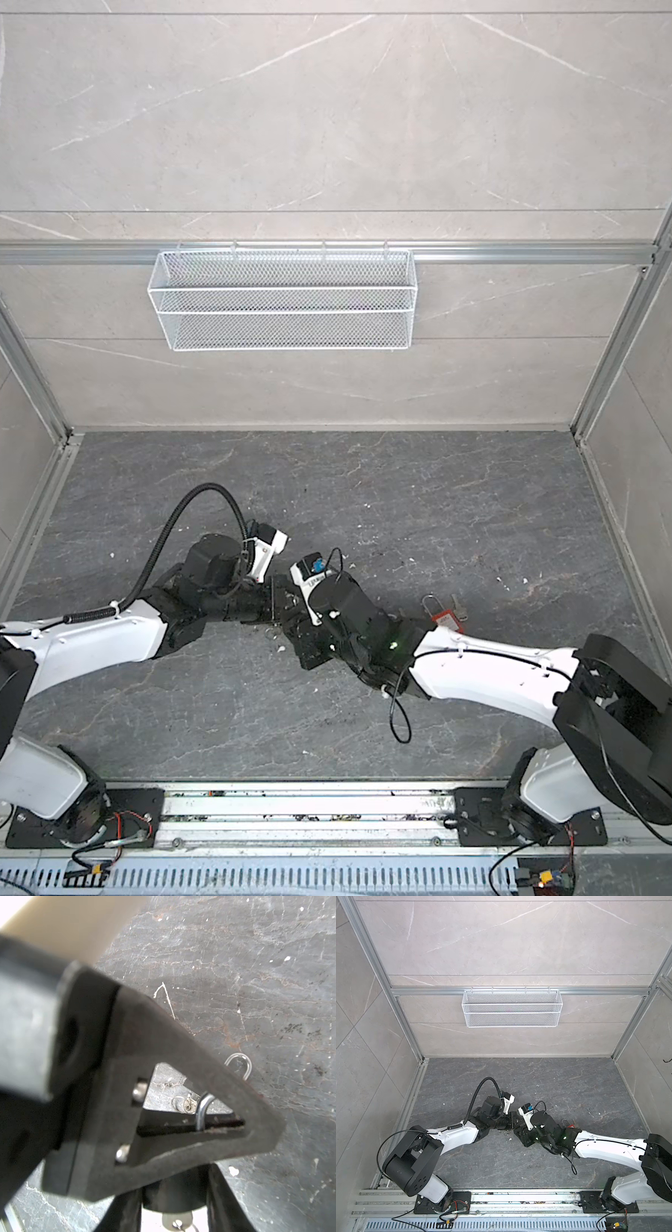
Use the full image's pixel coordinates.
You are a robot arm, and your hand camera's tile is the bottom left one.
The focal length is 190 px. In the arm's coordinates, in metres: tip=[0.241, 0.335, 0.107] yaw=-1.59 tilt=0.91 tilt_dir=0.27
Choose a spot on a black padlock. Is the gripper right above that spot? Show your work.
Black padlock: pixel (173, 1189)
Spot straight below the gripper: (172, 1171)
Error right in the image: about 0.006 m
Error up in the image: about -0.004 m
Image right, in the arm's axes = (cos(yaw), sin(yaw)) = (cos(-1.59), sin(-1.59)) = (-0.019, -1.000)
Image up, in the arm's axes = (-sin(yaw), cos(yaw)) = (1.000, -0.019)
Move = error right * image right + error up * image up = 0.006 * (-0.019, -1.000) + (-0.004) * (1.000, -0.019) = (-0.004, -0.006) m
Goal = tip + move = (0.241, 0.335) + (-0.004, -0.006) = (0.237, 0.329) m
Length of the move = sqrt((-0.004)^2 + (-0.006)^2) = 0.007 m
Lined up (within 0.02 m)? 0.007 < 0.02, so yes
